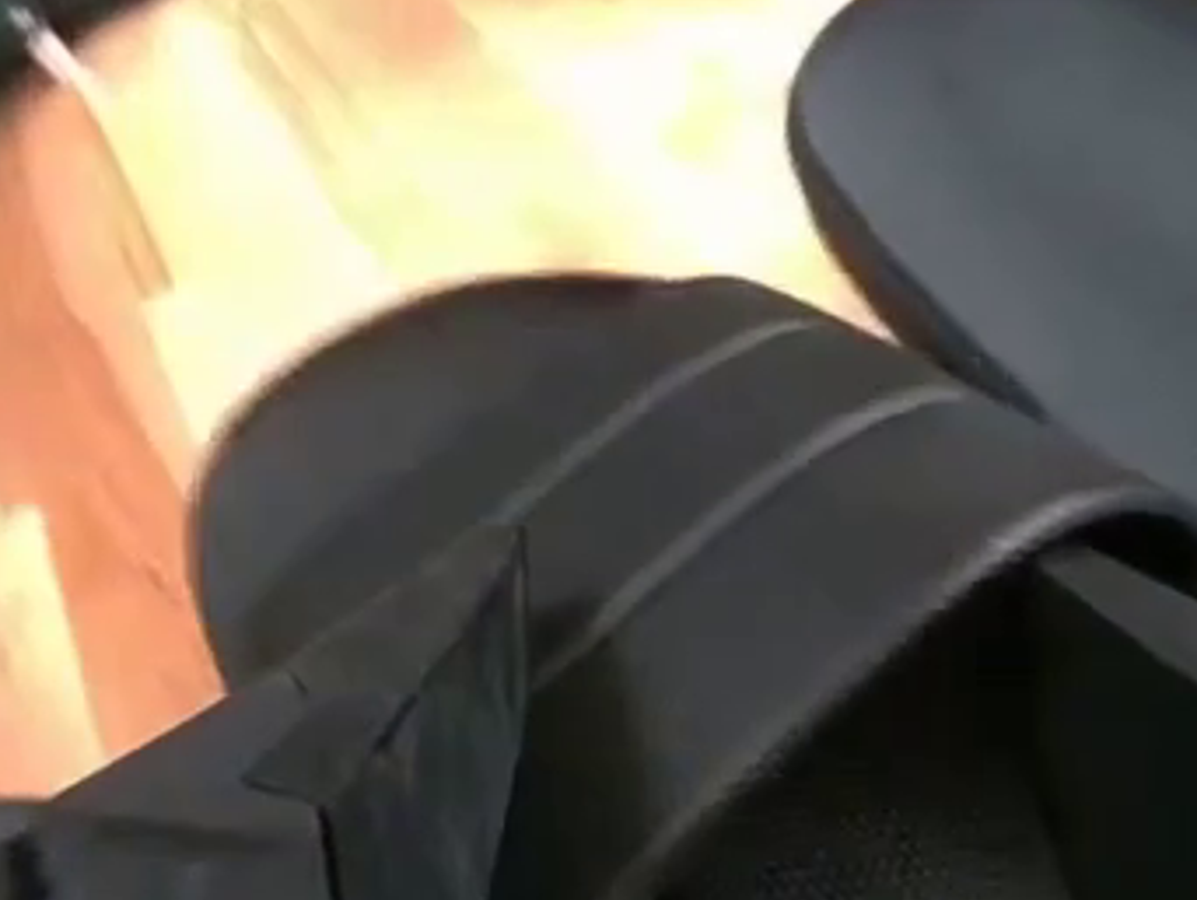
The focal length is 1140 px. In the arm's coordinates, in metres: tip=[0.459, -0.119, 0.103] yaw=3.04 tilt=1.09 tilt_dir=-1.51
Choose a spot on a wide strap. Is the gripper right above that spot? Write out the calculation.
Wide strap: pixel (680, 499)
Where the gripper would land: (777, 564)
Offset right in the image: about -0.009 m
Offset up in the image: about 0.007 m
Image right, in the arm's axes = (cos(yaw), sin(yaw)) = (cos(3.04), sin(3.04)) = (-0.995, 0.101)
Image up, in the arm's axes = (-sin(yaw), cos(yaw)) = (-0.101, -0.995)
Move = offset right * image right + offset up * image up = -0.009 * (-0.995, 0.101) + 0.007 * (-0.101, -0.995) = (0.008, -0.008) m
New position = tip + move = (0.459, -0.119) + (0.008, -0.008) = (0.467, -0.127) m
Length of the move = sqrt(0.008^2 + (-0.008)^2) = 0.011 m
Lined up (within 0.02 m)? 0.011 < 0.02, so yes
